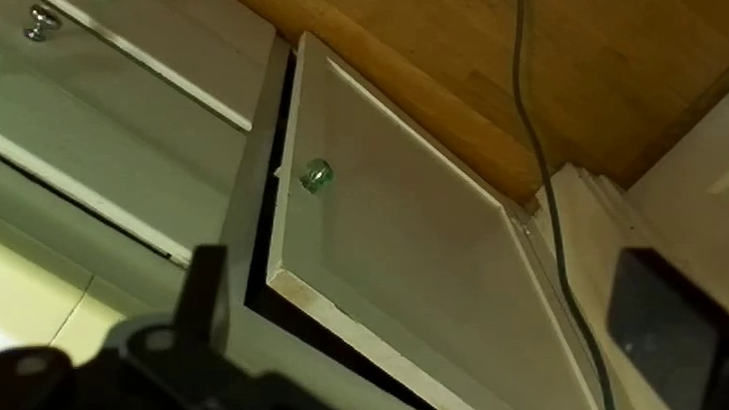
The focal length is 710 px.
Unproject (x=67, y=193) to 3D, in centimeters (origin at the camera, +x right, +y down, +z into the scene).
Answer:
(-20.8, -0.8, 48.3)

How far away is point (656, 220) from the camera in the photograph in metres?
1.316

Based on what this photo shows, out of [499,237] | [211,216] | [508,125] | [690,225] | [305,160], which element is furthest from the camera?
[508,125]

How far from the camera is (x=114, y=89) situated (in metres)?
0.642

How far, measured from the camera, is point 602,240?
44.50 inches

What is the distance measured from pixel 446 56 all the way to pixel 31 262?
0.986m

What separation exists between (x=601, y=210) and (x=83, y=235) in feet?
3.012

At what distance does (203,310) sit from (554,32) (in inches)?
48.36

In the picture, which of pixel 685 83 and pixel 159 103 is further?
pixel 685 83

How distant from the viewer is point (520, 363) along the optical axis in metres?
0.741

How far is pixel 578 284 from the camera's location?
110.0 centimetres

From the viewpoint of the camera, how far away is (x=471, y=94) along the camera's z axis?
1.311m

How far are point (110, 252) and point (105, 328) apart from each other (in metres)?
0.072

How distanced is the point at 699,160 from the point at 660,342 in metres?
1.275

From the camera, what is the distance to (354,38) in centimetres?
125.3

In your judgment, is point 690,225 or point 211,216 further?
point 690,225

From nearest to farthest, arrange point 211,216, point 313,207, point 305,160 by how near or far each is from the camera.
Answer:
point 211,216 → point 313,207 → point 305,160

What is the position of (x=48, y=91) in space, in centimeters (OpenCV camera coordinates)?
(-25.7, -9.3, 55.6)

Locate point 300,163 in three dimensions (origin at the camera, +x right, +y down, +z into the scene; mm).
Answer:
(-65, -42, 715)

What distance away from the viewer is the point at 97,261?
447 mm

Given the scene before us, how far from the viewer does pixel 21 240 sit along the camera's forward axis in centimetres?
40.5

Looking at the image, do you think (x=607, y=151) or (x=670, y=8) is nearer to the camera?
(x=670, y=8)

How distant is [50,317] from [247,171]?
33.5cm
